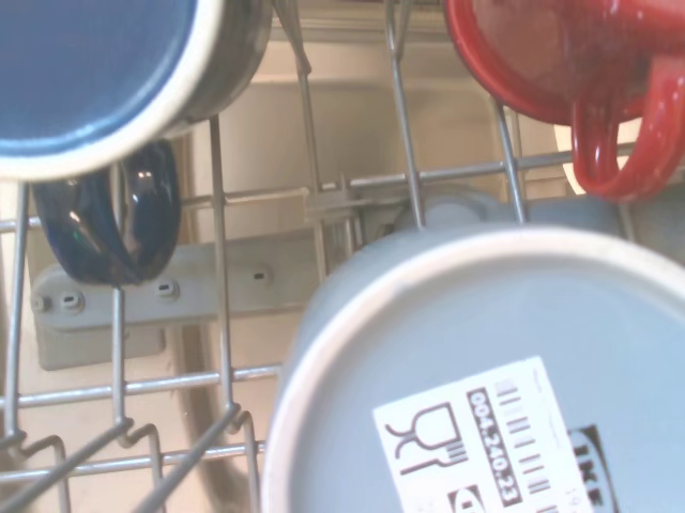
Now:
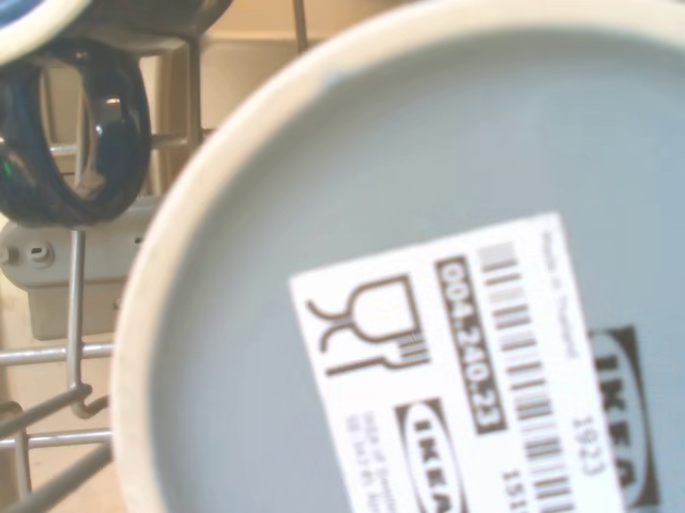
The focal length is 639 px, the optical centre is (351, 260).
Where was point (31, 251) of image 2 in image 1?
[64, 300]
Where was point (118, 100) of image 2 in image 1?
[151, 174]
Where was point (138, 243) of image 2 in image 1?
[162, 289]
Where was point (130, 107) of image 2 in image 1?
[162, 179]
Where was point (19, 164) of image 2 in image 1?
[87, 234]
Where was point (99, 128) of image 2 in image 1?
[135, 197]
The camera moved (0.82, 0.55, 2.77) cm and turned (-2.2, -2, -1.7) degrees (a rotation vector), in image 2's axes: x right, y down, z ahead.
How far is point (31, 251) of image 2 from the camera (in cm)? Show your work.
Same point in image 1: (64, 300)
Lens distortion: small
Without the rotation = (64, 300) rotated by (2.2, 2, 1.7) degrees = (90, 267)
Parallax in x = 90 - 31 = 59 px
Pixels from centre = 90 - 351 = -261 px
Depth = (focal length * move right - pixels from centre * move ahead) / parallax = (639 * 0.82 - (-261) * 2.77) / 59 = (523.98 - (-722.97)) / 59 = 1246.95 / 59 = 21.1 cm
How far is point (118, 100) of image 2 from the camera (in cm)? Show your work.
Same point in image 1: (151, 174)
Lens distortion: small
Without the rotation = (151, 174) rotated by (2.2, 2, 1.7) degrees = (177, 144)
Parallax in x = 177 - 118 = 59 px
Pixels from centre = 177 - 351 = -174 px
Depth = (focal length * move right - pixels from centre * move ahead) / parallax = (639 * 0.82 - (-174) * 2.77) / 59 = (523.98 - (-481.98)) / 59 = 1005.96 / 59 = 17.1 cm
